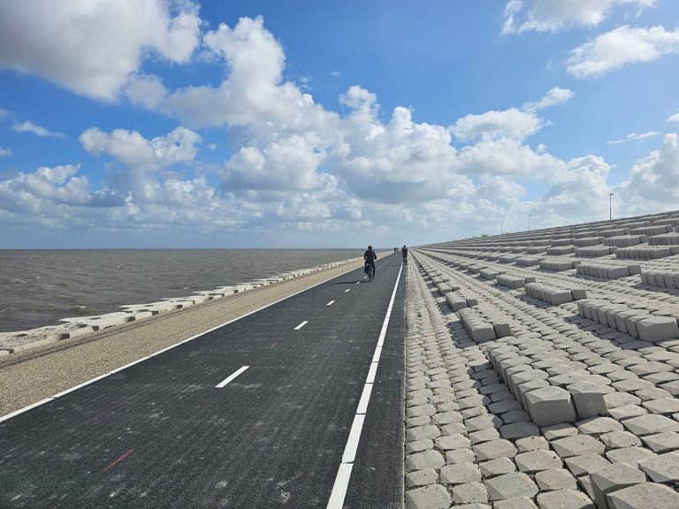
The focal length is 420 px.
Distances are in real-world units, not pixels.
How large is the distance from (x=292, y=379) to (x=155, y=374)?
340cm

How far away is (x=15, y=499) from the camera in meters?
4.75

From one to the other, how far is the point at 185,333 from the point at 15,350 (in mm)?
5320

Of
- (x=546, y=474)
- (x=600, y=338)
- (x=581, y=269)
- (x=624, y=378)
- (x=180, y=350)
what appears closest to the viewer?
(x=546, y=474)

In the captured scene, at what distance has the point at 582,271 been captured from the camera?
55.5 ft

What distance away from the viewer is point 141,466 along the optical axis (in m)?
5.39

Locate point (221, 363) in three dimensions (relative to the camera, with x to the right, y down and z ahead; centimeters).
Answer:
(-293, 271, 1054)

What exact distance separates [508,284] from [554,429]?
13014 mm

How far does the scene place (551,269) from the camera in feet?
68.2

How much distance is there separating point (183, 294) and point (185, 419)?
96.4 feet

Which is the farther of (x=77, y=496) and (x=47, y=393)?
(x=47, y=393)

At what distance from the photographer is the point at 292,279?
43062 mm

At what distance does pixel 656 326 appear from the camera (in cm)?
703

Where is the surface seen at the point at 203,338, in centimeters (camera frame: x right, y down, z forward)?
(-449, 276, 1405)

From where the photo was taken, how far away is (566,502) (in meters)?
3.96

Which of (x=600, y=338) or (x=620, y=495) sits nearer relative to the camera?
(x=620, y=495)

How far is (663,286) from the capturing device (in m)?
11.0

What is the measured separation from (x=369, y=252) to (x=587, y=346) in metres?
24.9

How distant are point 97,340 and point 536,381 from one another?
47.6 ft

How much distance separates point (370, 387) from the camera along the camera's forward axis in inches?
325

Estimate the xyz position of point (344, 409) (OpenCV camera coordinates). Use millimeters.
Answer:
(81, 2595, 7102)

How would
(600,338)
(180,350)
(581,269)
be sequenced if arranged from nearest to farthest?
(600,338)
(180,350)
(581,269)
